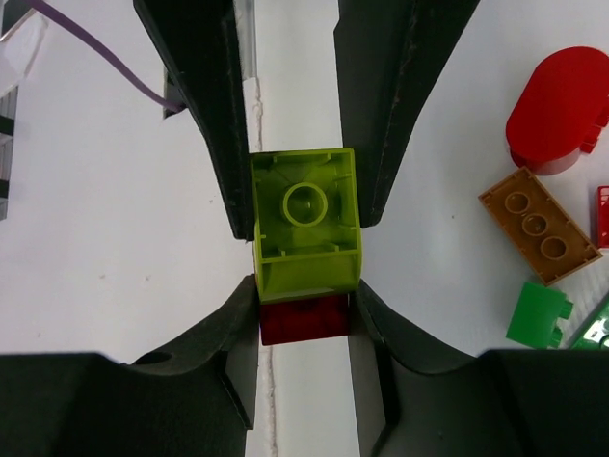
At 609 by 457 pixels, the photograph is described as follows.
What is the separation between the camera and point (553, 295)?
0.185m

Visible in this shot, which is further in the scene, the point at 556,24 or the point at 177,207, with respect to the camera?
the point at 177,207

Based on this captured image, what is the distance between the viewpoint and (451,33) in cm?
7.8

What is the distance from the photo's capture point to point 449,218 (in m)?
0.247

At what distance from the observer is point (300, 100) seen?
0.327m

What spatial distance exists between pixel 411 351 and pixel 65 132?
0.616 m

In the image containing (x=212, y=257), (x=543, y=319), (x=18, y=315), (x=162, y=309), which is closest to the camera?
(x=543, y=319)

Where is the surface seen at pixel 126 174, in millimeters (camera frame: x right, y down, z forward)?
(-208, -62, 446)

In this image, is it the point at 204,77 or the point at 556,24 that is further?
the point at 556,24

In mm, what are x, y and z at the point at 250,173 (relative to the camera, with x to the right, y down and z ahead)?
(-15, -15, 105)

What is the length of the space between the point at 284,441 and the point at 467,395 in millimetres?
287

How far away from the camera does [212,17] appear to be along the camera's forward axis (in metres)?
0.067

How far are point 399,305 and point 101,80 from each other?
0.490m

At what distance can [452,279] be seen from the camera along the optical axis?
9.46 inches

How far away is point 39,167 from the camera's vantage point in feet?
1.887

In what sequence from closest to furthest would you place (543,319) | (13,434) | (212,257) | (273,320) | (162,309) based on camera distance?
1. (13,434)
2. (273,320)
3. (543,319)
4. (212,257)
5. (162,309)

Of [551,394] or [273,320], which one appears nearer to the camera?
[551,394]

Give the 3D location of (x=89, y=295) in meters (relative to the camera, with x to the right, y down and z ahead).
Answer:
(-0.256, 0.080, 0.452)

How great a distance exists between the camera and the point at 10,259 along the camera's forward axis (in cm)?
58.3

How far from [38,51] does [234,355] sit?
768mm

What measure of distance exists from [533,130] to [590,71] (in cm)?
3.8

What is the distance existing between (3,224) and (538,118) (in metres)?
0.741

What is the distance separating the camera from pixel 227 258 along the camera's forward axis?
13.42 inches
